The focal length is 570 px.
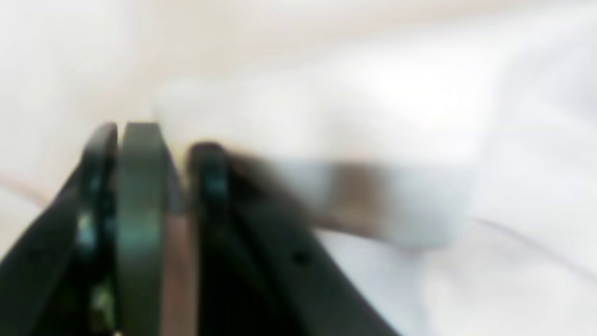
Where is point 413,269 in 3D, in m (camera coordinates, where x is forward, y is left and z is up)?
(0.174, -0.031, -0.029)

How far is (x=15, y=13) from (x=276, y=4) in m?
0.096

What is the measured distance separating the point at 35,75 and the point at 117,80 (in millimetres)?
33

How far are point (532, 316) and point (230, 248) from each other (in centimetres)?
11.7

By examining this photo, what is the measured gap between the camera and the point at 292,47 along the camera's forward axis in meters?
0.185

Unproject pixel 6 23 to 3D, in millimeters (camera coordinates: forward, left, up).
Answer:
(197, 107, 54)

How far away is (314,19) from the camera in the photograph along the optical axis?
184 mm

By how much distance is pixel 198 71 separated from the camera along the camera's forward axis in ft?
0.619

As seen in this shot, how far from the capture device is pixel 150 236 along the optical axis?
0.291 feet

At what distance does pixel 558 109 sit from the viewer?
0.556 feet

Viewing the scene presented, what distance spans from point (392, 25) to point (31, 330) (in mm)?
144

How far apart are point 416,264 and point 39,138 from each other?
0.136 m

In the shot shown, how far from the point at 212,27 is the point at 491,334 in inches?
4.91

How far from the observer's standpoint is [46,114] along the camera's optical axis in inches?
7.75

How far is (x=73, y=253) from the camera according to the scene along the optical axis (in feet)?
0.266

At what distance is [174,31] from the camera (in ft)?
0.621

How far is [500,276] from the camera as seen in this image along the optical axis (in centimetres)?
17.8

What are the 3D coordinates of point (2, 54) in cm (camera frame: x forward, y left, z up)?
(19.8, 10.9, 4.3)
